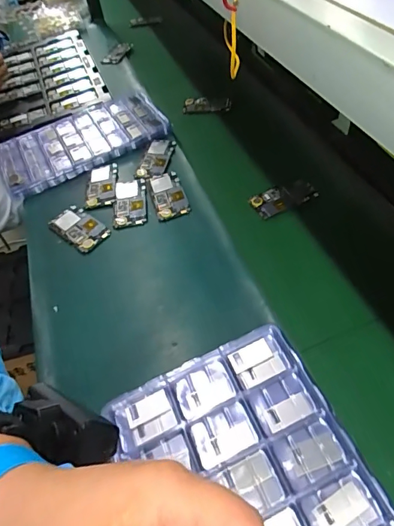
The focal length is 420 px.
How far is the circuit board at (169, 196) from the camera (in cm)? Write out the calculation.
Edges: (163, 174), (178, 217)
Actual size ≈ 8.9 cm
Size in pixels = √((178 - 163)² + (217 - 174)²) = 46 px
Distance from the camera = focal length × actual size / size in pixels = 420 × 8.9 / 46 = 81.3 cm
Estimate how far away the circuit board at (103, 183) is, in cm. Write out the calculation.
Edges: (104, 165), (98, 208)
Actual size ≈ 8.8 cm
Size in pixels = √((104 - 98)² + (208 - 165)²) = 43 px
Distance from the camera = focal length × actual size / size in pixels = 420 × 8.8 / 43 = 86.0 cm
